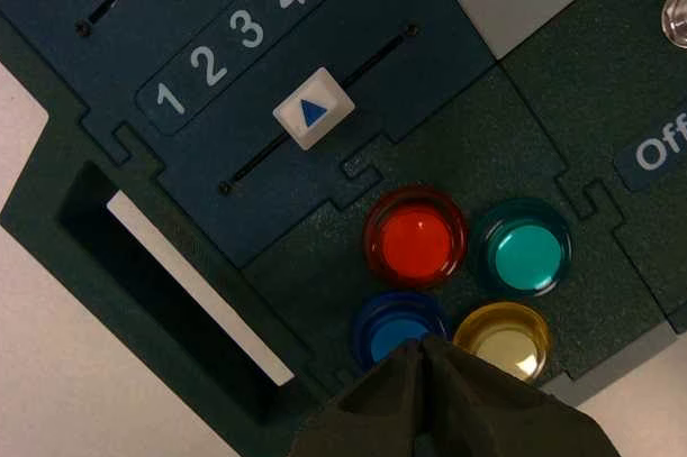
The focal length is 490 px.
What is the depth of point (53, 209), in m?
0.144
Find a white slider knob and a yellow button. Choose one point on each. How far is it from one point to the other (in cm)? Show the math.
White slider knob: pixel (313, 109), depth ≈ 12.3 cm
Yellow button: pixel (503, 340), depth ≈ 15.0 cm
Difference in the image plane ≈ 8.3 cm
Depth difference = 15.0 − 12.3 = 2.7 cm
Total distance = √(difference in the image plane² + depth difference²) = √(8.3² + 2.7²) = 8.7 cm
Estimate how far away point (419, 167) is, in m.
0.143
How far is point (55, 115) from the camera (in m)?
0.136
